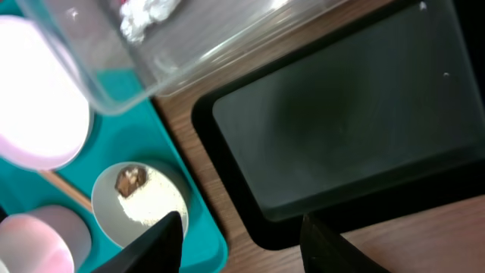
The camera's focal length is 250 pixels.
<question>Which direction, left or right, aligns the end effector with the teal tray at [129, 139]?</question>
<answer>Left.</answer>
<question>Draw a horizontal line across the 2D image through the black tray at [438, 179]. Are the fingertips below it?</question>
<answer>Yes.</answer>
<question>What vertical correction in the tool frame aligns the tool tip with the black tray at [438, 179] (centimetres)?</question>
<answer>7 centimetres down.</answer>
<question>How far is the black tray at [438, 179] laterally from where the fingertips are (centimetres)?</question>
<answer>20 centimetres right.</answer>
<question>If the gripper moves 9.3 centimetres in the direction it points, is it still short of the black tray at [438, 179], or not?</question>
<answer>Yes.</answer>
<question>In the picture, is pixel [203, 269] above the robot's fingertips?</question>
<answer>No.</answer>
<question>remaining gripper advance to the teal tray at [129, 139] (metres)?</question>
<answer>0.21 metres.</answer>
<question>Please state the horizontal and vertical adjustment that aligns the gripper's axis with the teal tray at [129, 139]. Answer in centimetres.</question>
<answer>14 centimetres left, 6 centimetres down.</answer>
